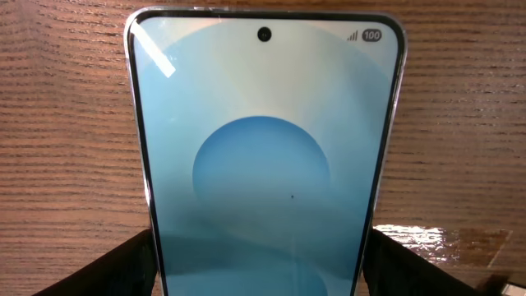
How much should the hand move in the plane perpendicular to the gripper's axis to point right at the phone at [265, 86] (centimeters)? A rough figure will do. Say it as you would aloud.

Zero centimetres to the right / six centimetres up

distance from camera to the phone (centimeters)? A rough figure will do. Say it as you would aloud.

Seven centimetres

